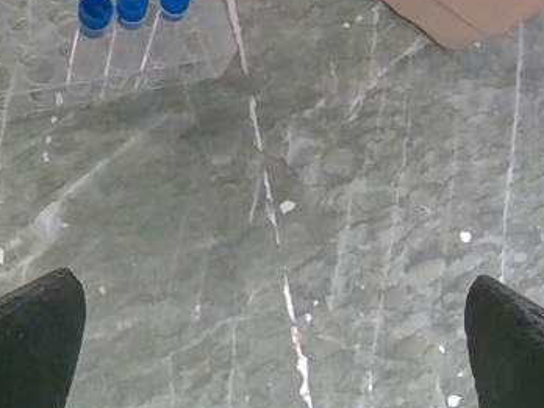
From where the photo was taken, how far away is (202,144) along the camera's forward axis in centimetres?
36.0

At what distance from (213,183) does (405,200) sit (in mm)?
113

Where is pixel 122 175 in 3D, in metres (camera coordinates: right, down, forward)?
(-0.074, -0.014, 0.343)

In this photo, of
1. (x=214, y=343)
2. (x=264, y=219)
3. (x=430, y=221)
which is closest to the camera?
(x=214, y=343)

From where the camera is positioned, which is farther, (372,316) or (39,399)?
(372,316)

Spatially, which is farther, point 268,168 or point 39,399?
point 268,168

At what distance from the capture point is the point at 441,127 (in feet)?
1.34

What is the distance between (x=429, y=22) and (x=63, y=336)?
12.91 inches

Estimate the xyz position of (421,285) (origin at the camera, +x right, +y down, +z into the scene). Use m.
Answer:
(0.085, 0.046, 0.380)

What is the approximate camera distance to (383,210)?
1.258 ft

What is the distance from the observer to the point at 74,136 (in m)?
0.34

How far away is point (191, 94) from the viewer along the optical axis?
36.4cm

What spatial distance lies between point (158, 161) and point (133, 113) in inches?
1.12

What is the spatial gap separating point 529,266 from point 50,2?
0.31 meters

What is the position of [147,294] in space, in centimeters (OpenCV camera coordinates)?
(-6.0, 4.4, 33.2)

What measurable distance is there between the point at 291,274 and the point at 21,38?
181 millimetres

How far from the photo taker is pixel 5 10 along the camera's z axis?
1.114 ft

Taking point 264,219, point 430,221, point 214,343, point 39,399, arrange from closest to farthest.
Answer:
point 39,399 → point 214,343 → point 264,219 → point 430,221

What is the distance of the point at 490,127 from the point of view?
0.42 m

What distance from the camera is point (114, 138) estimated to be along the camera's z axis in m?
0.34

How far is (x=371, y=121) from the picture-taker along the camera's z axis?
395mm

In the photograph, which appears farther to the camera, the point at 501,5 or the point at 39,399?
the point at 501,5

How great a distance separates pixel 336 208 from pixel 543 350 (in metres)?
0.28
